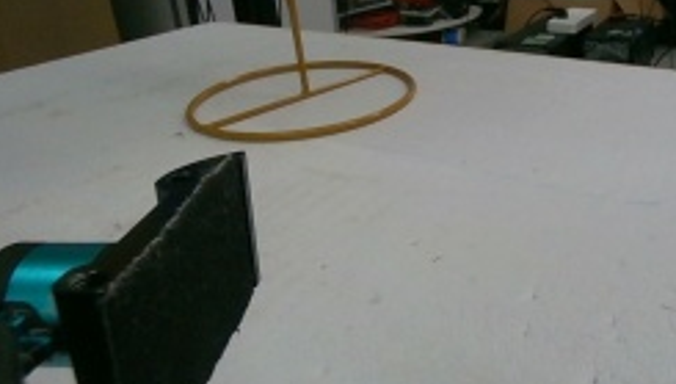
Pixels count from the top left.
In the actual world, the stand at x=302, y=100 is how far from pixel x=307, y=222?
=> 0.172 meters
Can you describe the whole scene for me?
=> A black gripper part with a shiny teal section reaches in from the lower left over a broad, whitish surface. Further back on that surface is a yellowish-brown ring with a bar across it and a thin upright rod rising from the bar. Beyond the far edge, there is a cluttered background with dark equipment and other objects.
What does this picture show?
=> It shows a black and teal gripper above a white surface with a yellowish-brown ring-shaped stand on it, in a cluttered room.
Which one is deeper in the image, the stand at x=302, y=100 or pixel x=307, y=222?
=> the stand at x=302, y=100
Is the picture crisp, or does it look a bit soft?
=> It looks a bit soft and grainy, with little fine detail.
